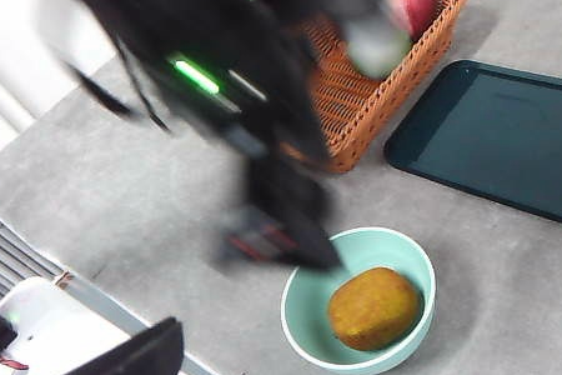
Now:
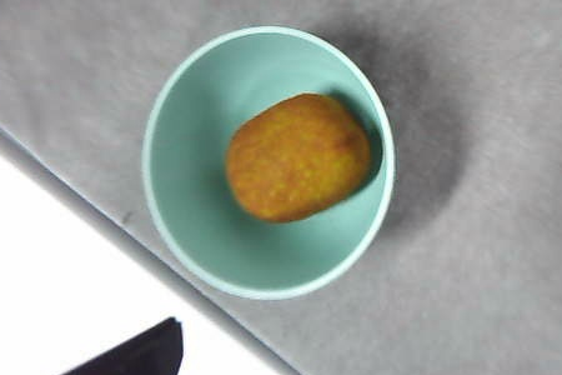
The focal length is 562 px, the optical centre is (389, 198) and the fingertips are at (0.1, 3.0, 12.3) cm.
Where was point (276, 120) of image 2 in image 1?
[363, 277]
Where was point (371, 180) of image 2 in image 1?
[418, 321]
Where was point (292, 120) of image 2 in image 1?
[374, 275]
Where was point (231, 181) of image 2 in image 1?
[331, 316]
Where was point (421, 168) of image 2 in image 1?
[449, 319]
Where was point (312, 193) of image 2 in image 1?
[384, 314]
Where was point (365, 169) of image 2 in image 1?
[415, 311]
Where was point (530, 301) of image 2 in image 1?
out of view
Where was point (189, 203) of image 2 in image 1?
[301, 331]
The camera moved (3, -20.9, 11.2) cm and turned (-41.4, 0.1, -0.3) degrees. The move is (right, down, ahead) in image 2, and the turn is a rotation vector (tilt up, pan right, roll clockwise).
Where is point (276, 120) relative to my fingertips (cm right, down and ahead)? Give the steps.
In image 1: (363, 277)
Lens distortion: small
Without the rotation = (363, 277) rotated by (41.4, -0.1, 0.3) degrees = (358, -173)
Shift in y = -173 − 120 = -293 px
Pixels from centre = -173 − 198 = -371 px
Depth = (focal length × move down − pixels from centre × move ahead) ÷ shift = (562 × (-20.9) − (-371) × 11.2) ÷ (-293) = (-11745.8 − (-4155.2)) ÷ (-293) = -7590.6 ÷ (-293) = 25.9 cm
Right of the camera = (x − centre x) × depth ÷ focal length = (276 − 389) × 25.9 ÷ 562 = -5.2 cm
Down from the camera = (y − centre y) × depth ÷ focal length = (120 − 198) × 25.9 ÷ 562 = -3.6 cm
From the fingertips = (right, down, depth) − fingertips = (-5.2, -3.6, 25.9) − (0.1, 3.0, 12.3) = (-5.3, -6.6, 13.6) cm
If I closed now, would that point be between the fingertips? no
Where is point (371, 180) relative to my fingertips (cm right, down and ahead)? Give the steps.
In image 1: (418, 321)
Lens distortion: small
Without the rotation = (418, 321) rotated by (41.4, -0.1, 0.3) degrees = (421, -114)
Shift in y = -114 − 180 = -294 px
Pixels from centre = -114 − 198 = -312 px
Depth = (focal length × move down − pixels from centre × move ahead) ÷ shift = (562 × (-20.9) − (-312) × 11.2) ÷ (-294) = (-11745.8 − (-3494.4)) ÷ (-294) = -8251.4 ÷ (-294) = 28.1 cm
Right of the camera = (x − centre x) × depth ÷ focal length = (371 − 389) × 28.1 ÷ 562 = -0.9 cm
Down from the camera = (y − centre y) × depth ÷ focal length = (180 − 198) × 28.1 ÷ 562 = -0.9 cm
From the fingertips = (right, down, depth) − fingertips = (-0.9, -0.9, 28.1) − (0.1, 3.0, 12.3) = (-1.0, -3.9, 15.8) cm
If I closed now, would that point be between the fingertips? no
